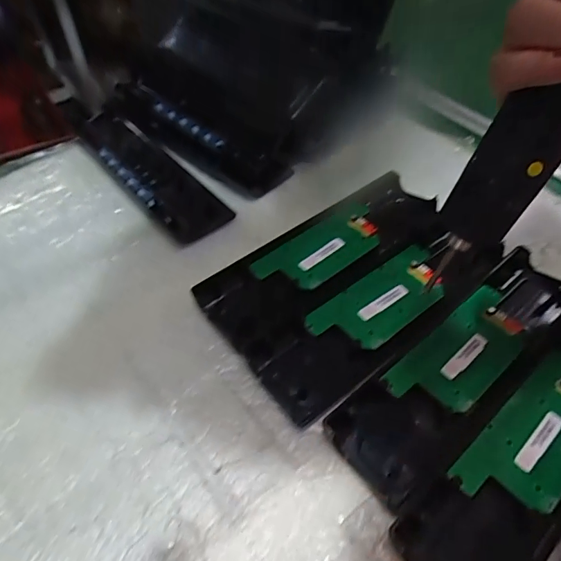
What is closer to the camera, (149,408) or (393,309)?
(149,408)

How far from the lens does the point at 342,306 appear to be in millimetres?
340

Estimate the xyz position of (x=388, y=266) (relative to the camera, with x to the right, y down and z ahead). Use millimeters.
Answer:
(95, -12, 369)

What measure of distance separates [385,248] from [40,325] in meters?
0.298

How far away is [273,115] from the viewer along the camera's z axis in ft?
1.879

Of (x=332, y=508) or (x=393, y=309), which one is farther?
(x=393, y=309)

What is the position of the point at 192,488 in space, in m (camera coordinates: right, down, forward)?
(-0.055, 0.130, 0.264)

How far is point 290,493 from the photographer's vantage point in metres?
0.265

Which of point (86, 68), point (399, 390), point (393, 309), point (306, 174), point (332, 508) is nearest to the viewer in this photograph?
point (332, 508)

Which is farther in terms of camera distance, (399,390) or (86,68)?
(86,68)

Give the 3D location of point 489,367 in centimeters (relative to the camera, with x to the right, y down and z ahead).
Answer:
(15.3, 6.4, 31.0)

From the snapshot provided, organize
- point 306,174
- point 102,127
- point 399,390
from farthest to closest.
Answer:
point 102,127, point 306,174, point 399,390

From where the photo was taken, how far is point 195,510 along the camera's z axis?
0.845 ft

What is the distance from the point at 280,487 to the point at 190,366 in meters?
0.106

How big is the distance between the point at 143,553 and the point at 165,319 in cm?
16.0

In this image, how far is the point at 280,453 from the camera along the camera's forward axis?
0.282m

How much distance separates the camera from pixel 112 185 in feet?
1.438

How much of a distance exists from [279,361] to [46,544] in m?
0.177

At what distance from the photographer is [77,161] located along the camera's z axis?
464mm

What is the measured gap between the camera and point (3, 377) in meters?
0.305

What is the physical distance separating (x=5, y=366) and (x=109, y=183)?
21.2cm

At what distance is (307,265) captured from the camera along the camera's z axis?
1.197 feet

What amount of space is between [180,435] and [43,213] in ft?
0.874
